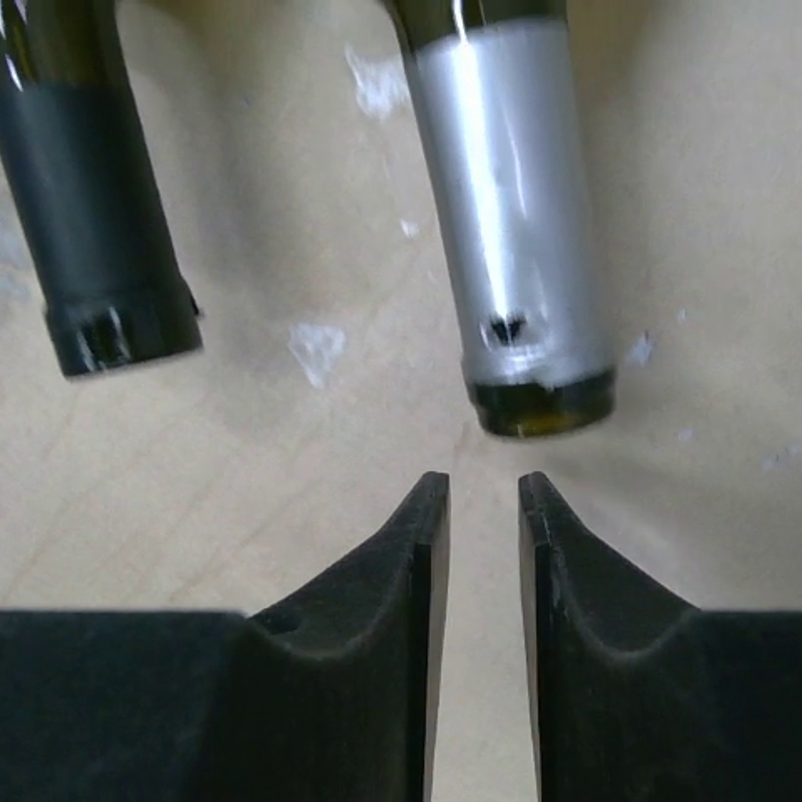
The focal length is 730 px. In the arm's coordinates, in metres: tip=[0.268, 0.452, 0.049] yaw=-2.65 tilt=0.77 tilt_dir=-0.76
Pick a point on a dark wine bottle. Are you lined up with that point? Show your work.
Dark wine bottle: pixel (42, 42)
Where the gripper would land if lowered straight down: (526, 448)
Gap right in the image ≈ -0.083 m
Gap up in the image ≈ 0.087 m
Image right, in the arm's axes = (cos(yaw), sin(yaw)) = (cos(-2.65), sin(-2.65)) = (-0.882, -0.472)
Image up, in the arm's axes = (-sin(yaw), cos(yaw)) = (0.472, -0.882)
Move = gap right × image right + gap up × image up = -0.083 × (-0.882, -0.472) + 0.087 × (0.472, -0.882) = (0.114, -0.038) m
Goal = tip + move = (0.268, 0.452) + (0.114, -0.038) = (0.382, 0.414) m
Length of the move = √(0.114² + (-0.038)²) = 0.120 m
Lined up (within 0.02 m)? 0.120 ≥ 0.02, so no
